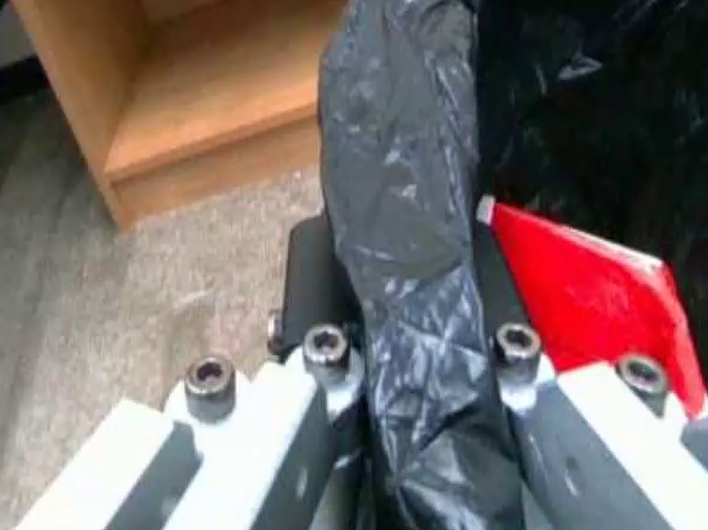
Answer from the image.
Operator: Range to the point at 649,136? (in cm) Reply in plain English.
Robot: The depth of the point at 649,136 is 21 cm.
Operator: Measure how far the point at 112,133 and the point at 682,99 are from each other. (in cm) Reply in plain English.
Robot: A string stretched from the point at 112,133 to the point at 682,99 would measure 64 cm.
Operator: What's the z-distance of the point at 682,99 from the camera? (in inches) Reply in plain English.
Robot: The range from the camera to the point at 682,99 is 8 in.
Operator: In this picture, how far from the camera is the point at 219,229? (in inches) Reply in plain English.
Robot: The distance from the camera to the point at 219,229 is 26 in.
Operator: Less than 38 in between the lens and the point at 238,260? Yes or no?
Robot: Yes
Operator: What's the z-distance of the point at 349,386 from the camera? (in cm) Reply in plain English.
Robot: Measured from the camera, the point at 349,386 is 9 cm away.
